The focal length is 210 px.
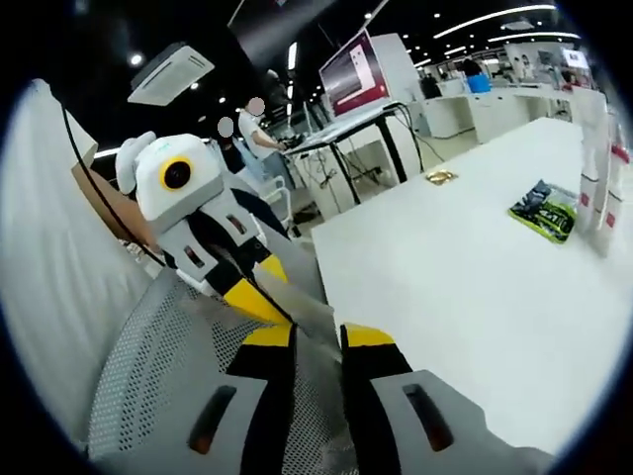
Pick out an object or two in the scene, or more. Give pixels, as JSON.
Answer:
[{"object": "slip", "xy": [307, 309]}]

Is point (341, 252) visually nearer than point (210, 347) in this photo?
No

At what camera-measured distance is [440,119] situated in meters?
2.662

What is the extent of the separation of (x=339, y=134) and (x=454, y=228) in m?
0.318

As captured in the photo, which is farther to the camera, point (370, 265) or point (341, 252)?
point (341, 252)

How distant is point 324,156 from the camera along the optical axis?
168.4 cm

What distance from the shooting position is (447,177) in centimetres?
39.6

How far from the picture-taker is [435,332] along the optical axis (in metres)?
0.167

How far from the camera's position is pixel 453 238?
0.836ft

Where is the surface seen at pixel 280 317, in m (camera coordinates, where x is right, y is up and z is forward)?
(-0.028, -0.061, 0.143)

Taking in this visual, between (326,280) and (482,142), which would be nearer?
(326,280)

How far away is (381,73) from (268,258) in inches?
21.78

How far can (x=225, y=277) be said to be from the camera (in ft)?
0.456

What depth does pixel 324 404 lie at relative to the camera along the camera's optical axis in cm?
15.3

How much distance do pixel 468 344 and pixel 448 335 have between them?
0.079ft

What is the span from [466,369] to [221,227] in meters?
0.245

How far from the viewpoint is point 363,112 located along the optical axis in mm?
534

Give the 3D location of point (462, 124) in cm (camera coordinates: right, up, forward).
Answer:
(247.8, 188.3, 260.2)
